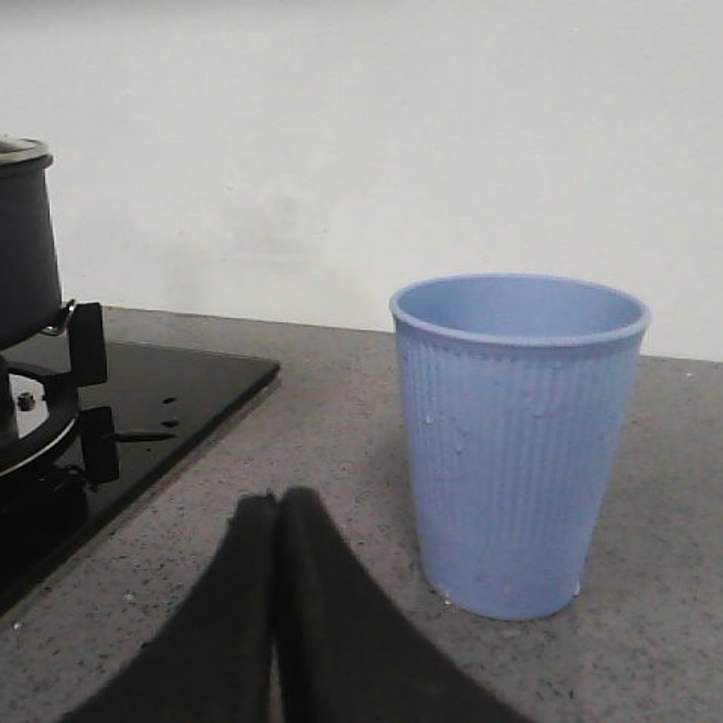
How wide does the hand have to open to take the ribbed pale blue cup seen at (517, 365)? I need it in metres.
About 0.065 m, judging by the image.
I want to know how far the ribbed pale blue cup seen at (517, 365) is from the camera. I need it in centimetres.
Somewhere near 21.1 cm.
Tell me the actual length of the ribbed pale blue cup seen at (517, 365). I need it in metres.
Approximately 0.122 m.
